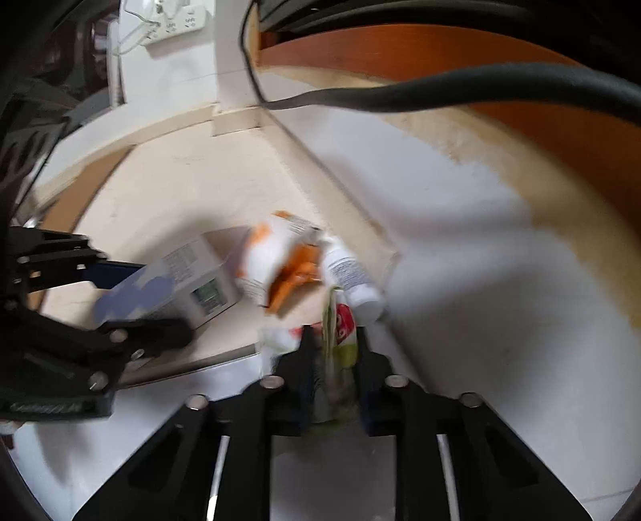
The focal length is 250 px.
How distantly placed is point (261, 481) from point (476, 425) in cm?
5.7

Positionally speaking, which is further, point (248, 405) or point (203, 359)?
point (203, 359)

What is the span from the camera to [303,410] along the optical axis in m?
0.07

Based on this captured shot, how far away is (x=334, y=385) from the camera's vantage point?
89mm

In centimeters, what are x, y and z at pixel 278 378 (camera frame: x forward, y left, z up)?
(7.5, 1.7, -3.4)

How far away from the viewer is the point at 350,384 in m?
0.09

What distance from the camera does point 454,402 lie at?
0.214 ft

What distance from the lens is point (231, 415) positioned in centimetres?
6.2

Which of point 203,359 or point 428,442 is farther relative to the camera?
point 203,359

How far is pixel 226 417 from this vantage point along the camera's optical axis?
0.06 metres

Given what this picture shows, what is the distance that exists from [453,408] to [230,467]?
0.216ft

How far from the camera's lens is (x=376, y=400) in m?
0.07

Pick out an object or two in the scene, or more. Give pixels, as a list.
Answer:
- carton (192, 276)
- power strip (172, 24)
- small white bottle (352, 280)

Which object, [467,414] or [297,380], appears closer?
[467,414]

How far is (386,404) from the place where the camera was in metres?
0.07

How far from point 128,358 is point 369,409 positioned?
116 millimetres

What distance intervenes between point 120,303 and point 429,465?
14.8cm

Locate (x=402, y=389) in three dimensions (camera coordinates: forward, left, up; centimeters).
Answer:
(6.9, -2.3, -3.6)
